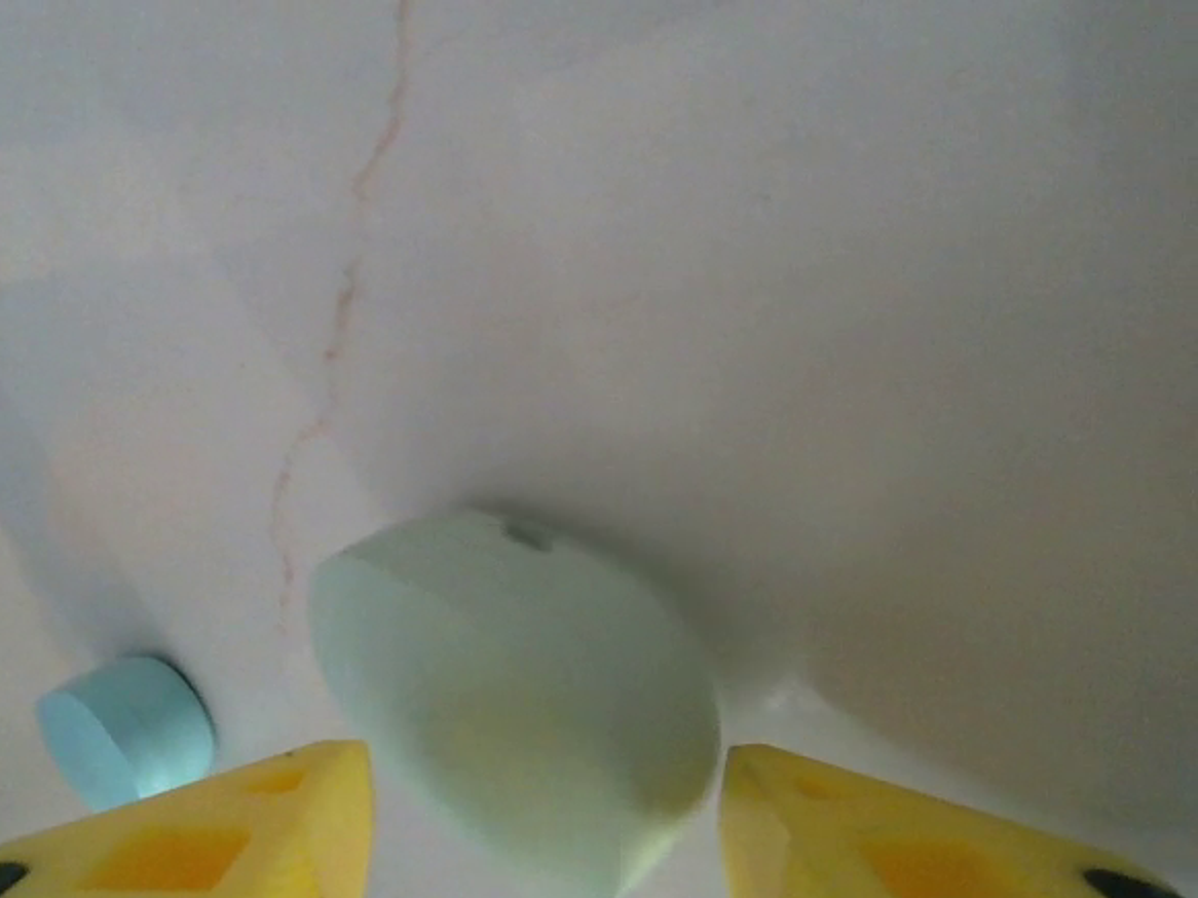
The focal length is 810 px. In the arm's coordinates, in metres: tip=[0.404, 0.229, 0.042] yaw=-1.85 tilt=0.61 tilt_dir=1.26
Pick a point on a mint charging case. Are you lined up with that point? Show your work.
Mint charging case: at (510, 689)
Spot straight below the gripper: (547, 782)
Offset right in the picture ≈ -0.002 m
Offset up in the picture ≈ 0.015 m
Picture right, in the arm's axes = (cos(yaw), sin(yaw)) = (cos(-1.85), sin(-1.85)) = (-0.276, -0.961)
Picture up, in the arm's axes = (-sin(yaw), cos(yaw)) = (0.961, -0.276)
Move = offset right * picture right + offset up * picture up = -0.002 * (-0.276, -0.961) + 0.015 * (0.961, -0.276) = (0.015, -0.002) m
Target = tip + move = (0.404, 0.229) + (0.015, -0.002) = (0.419, 0.227) m
Distance to move = sqrt(0.015^2 + (-0.002)^2) = 0.015 m
Lined up (within 0.02 m)? 0.015 < 0.02, so yes
